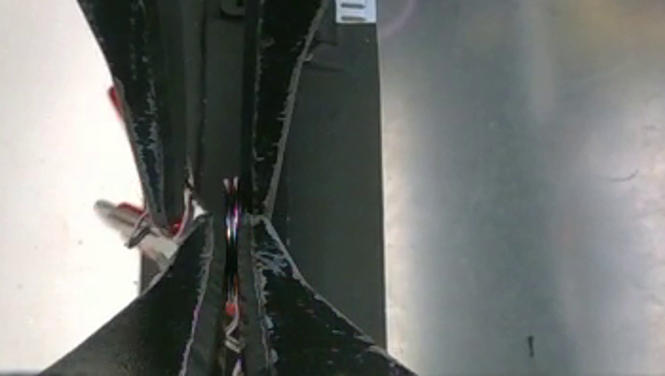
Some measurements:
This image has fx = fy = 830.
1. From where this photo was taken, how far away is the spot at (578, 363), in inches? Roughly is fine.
23 inches
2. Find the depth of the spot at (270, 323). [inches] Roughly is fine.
4 inches
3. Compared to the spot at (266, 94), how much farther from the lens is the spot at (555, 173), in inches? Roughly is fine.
19 inches
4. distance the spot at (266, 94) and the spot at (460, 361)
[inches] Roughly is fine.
19 inches
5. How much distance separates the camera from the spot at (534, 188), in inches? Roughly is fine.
24 inches
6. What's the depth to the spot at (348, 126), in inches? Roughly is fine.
23 inches
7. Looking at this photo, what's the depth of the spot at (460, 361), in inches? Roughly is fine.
23 inches
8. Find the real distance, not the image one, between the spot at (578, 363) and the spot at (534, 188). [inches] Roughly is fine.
5 inches
